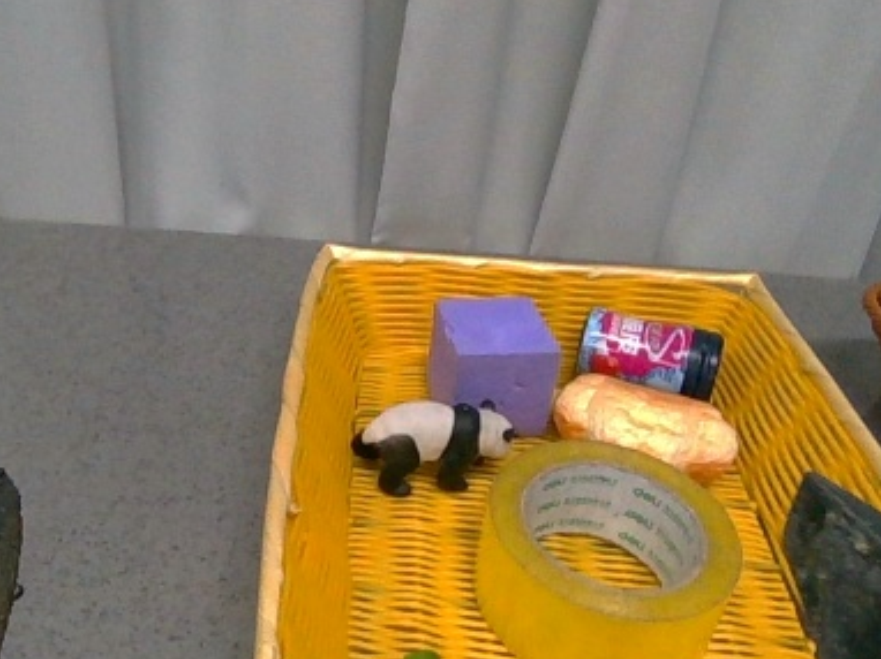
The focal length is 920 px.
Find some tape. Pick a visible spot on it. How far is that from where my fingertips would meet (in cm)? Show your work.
Where the fingertips would meet: pixel (403, 502), depth ~ 10.2 cm
Tape: pixel (621, 641), depth ~ 37.1 cm
Forward = object depth - fingertip depth = 37.1 - 10.2 = 26.9 cm
Right of the fingertips ~ 11.6 cm
Down from the fingertips ~ 10.6 cm
Total distance = sqrt(forward**2 + right**2 + down**2) = sqrt(26.9**2 + 11.6**2 + 10.6**2) = 31.2 cm
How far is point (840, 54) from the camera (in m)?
0.630
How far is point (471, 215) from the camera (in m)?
0.716
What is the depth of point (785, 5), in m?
0.619
